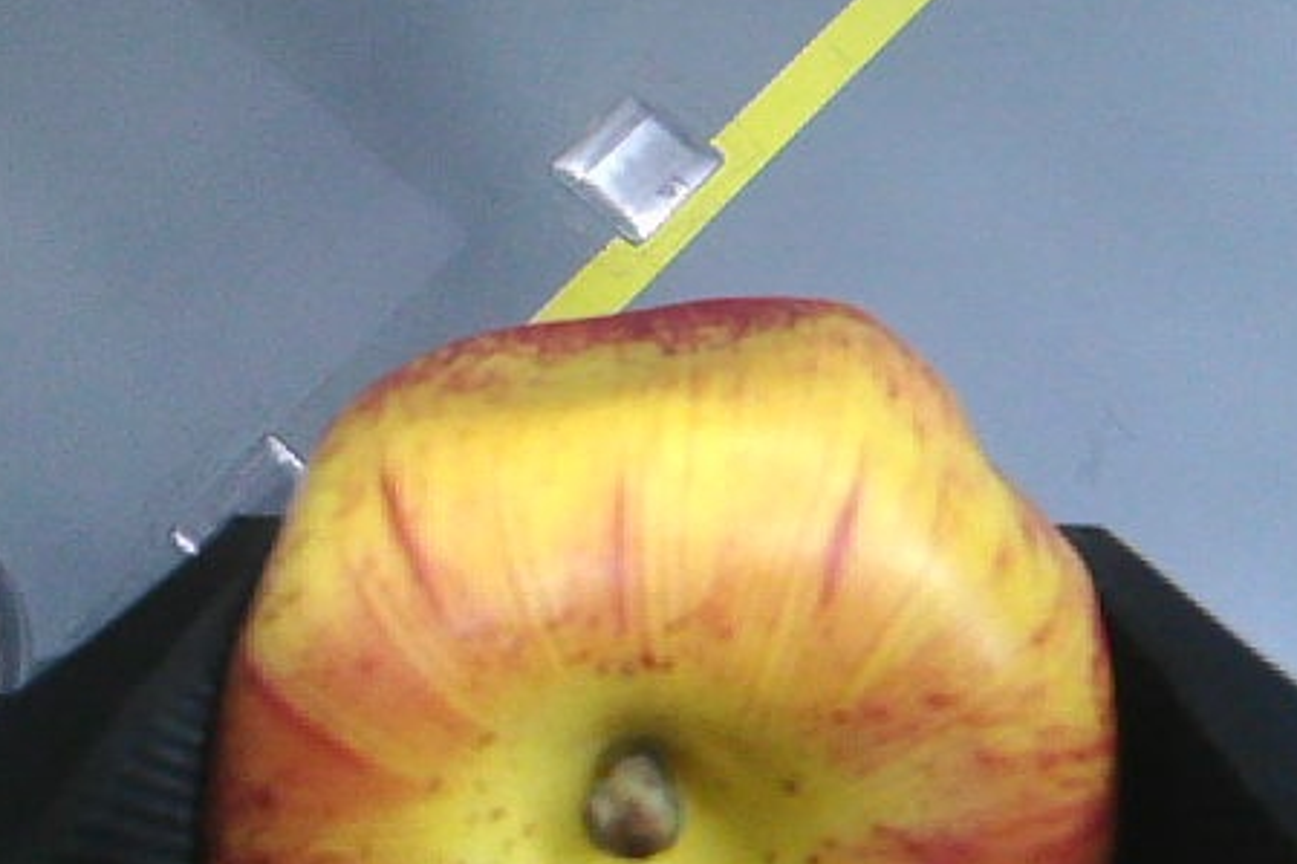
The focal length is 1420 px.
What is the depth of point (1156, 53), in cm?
127.9
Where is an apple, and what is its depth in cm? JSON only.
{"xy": [668, 677], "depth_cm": 9.5}
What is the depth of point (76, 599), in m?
1.18
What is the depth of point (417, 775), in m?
0.09
